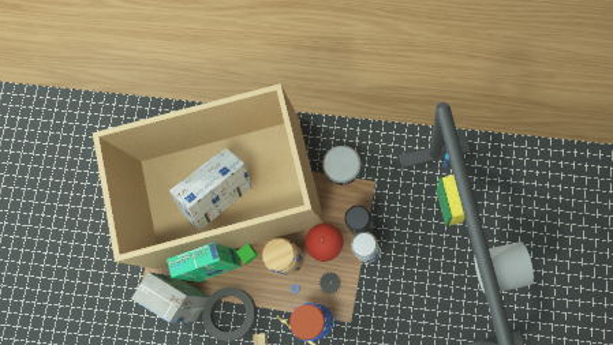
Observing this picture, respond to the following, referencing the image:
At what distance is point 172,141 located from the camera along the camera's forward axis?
58.59 inches

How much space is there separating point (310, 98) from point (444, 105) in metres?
1.203

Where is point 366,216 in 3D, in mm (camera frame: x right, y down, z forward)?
(121, 88, 1341)

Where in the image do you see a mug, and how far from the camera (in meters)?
(511, 266), 1.100 meters

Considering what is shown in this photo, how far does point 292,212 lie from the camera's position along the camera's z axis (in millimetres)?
1277

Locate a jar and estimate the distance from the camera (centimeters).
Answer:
[283, 257], 136.0 centimeters

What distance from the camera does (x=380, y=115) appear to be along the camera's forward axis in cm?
228.1

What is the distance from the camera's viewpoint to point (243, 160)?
5.053 feet

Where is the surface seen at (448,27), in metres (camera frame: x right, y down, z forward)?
(0.500, -0.512, 2.312)

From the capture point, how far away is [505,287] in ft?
3.643

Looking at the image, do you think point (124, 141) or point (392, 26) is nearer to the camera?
point (124, 141)

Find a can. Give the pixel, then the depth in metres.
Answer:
(358,220), 1.342 metres

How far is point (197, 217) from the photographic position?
1.411 meters

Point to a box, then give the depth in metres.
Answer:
[212, 188], 1.390 metres

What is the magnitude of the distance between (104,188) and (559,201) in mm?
946

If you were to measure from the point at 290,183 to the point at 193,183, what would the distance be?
0.223 meters

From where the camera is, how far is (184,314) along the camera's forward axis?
138.7 cm

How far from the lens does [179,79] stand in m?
2.412

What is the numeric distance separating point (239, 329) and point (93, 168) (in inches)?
19.95

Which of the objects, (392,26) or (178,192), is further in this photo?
(392,26)
